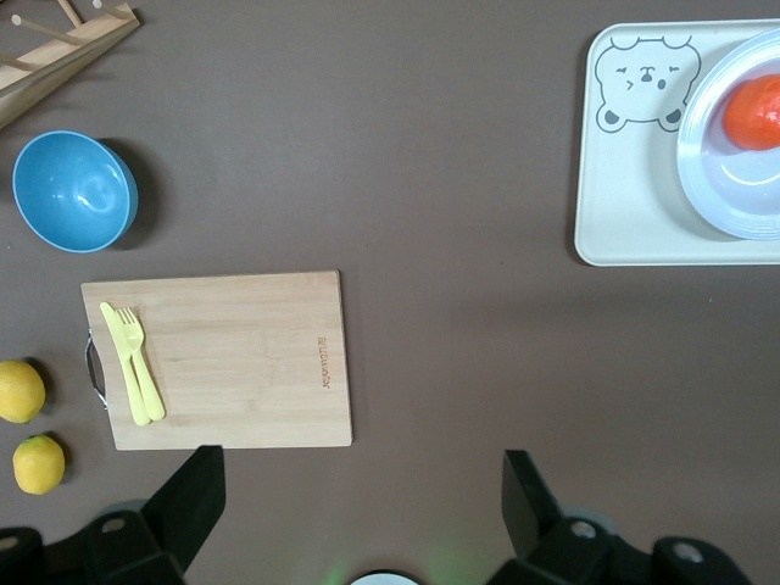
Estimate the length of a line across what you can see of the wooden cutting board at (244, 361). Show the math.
True span: about 32.5 cm
Opposite edges: (103, 369), (345, 357)
Apparent span = sqrt((345 - 103)^2 + (369 - 357)^2) = 242 px
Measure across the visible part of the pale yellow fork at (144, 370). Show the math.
True span: about 15.4 cm
Opposite edges: (125, 308), (159, 418)
Apparent span = sqrt((159 - 125)^2 + (418 - 308)^2) = 115 px
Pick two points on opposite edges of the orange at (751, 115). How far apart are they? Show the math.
True span: about 7.1 cm
Opposite edges: (751, 81), (751, 149)
Apparent span = 149 - 81 = 68 px
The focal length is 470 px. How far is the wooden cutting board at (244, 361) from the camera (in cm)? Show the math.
Depth = focal length * true span / apparent span = 470 * 32.5 / 242 = 63.1 cm
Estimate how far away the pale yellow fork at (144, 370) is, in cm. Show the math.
Depth = focal length * true span / apparent span = 470 * 15.4 / 115 = 62.9 cm
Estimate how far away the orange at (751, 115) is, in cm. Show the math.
Depth = focal length * true span / apparent span = 470 * 7.1 / 68 = 49.1 cm
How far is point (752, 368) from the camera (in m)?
0.597
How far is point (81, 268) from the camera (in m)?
0.605
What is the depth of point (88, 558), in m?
0.094
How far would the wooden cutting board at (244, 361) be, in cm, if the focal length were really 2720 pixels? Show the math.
Depth = focal length * true span / apparent span = 2720 * 32.5 / 242 = 365.3 cm
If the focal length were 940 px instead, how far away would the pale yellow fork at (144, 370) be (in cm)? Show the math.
Depth = focal length * true span / apparent span = 940 * 15.4 / 115 = 125.9 cm
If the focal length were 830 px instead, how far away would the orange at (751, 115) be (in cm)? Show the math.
Depth = focal length * true span / apparent span = 830 * 7.1 / 68 = 86.7 cm
